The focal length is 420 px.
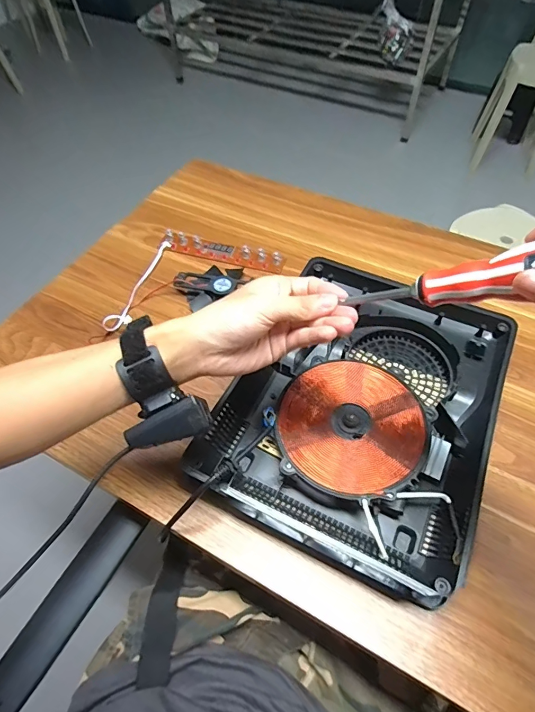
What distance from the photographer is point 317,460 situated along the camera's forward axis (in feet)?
1.379

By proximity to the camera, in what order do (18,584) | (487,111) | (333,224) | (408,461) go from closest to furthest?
(408,461) < (18,584) < (333,224) < (487,111)

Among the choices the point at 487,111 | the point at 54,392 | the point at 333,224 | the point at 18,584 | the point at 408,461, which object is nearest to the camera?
the point at 54,392

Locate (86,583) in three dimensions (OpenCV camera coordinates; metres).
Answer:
(-0.213, 0.267, 0.491)

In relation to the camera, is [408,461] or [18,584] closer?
[408,461]

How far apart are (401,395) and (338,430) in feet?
0.272

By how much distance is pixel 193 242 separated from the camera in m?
0.674

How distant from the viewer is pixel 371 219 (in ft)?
2.289

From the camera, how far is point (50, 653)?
454 millimetres

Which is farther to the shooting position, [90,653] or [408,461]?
[90,653]

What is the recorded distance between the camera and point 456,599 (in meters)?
0.393

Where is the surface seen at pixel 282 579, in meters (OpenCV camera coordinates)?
(0.014, 0.220, 0.411)

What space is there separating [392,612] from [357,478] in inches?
4.86

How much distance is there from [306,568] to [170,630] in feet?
0.605

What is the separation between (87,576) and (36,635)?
0.237 feet

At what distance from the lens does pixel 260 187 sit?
0.773 metres

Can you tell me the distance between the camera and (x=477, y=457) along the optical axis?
414 millimetres

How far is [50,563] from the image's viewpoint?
1.609ft

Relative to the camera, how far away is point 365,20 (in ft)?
7.323

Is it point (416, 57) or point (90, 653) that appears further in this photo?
point (416, 57)

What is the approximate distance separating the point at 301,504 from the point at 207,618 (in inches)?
7.59

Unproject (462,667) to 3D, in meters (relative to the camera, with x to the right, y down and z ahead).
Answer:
(0.169, 0.271, 0.363)

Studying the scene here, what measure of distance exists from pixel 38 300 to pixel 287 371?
394 mm
